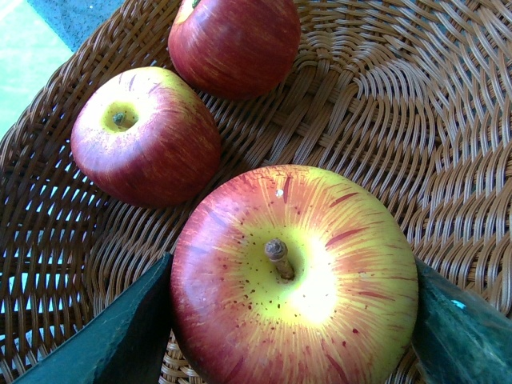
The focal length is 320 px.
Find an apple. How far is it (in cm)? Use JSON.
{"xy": [333, 322], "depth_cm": 7.2}
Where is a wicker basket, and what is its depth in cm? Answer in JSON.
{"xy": [394, 102], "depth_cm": 20.0}
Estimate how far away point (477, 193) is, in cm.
14.8
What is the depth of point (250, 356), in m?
0.071
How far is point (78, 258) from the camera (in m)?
0.188
